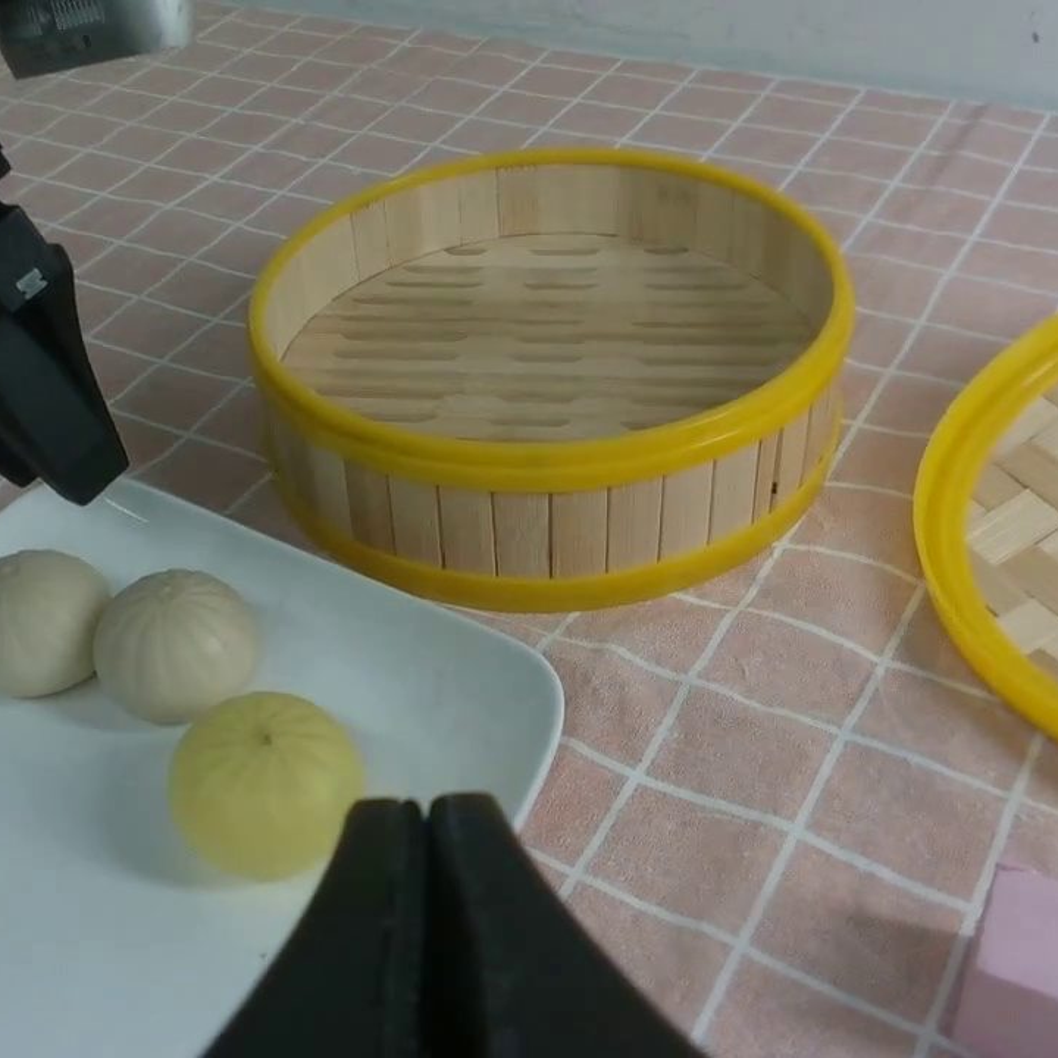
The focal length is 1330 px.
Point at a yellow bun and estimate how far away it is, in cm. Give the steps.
Position in the image: (266, 779)
Edge pixels: (214, 869), (309, 701)
Size in pixels = √((309 - 214)² + (869 - 701)²) = 193 px
Real size ≈ 5.4 cm
Depth = focal length × real size / size in pixels = 1330 × 5.4 / 193 = 37.2 cm
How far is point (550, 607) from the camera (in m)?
0.439
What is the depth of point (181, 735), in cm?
38.9
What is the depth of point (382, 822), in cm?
10.5
